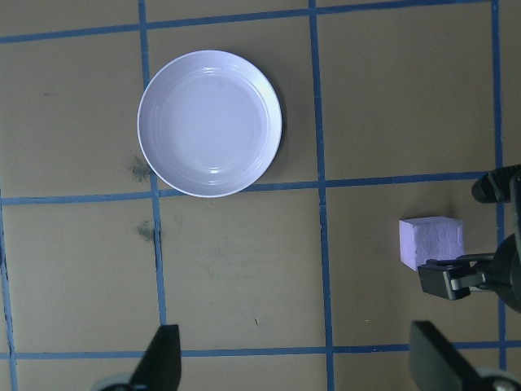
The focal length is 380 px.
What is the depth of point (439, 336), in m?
0.131
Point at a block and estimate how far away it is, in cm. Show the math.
Position in the image: (427, 238)
Edges: (400, 245), (462, 239)
Apparent size = sqrt((462 - 400)^2 + (245 - 239)^2) = 62 px
Physical size ≈ 7.8 cm
Distance from the camera = focal length * physical size / apparent size = 380 * 7.8 / 62 = 47.8 cm
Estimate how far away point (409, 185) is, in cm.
52.0
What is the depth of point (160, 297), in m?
0.552
